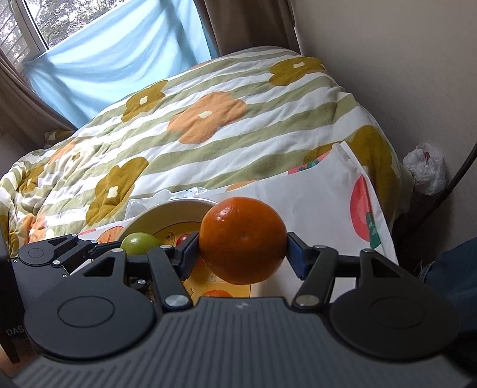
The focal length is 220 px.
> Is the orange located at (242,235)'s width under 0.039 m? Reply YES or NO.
NO
